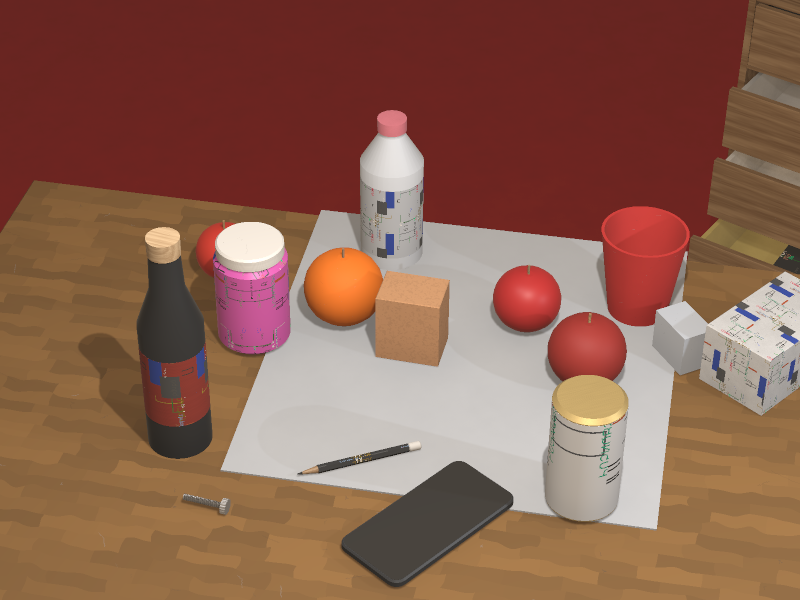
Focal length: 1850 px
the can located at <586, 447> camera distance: 158 cm
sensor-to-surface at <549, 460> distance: 163 cm
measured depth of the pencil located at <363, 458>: 170 cm
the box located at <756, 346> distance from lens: 173 cm
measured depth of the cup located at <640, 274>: 181 cm
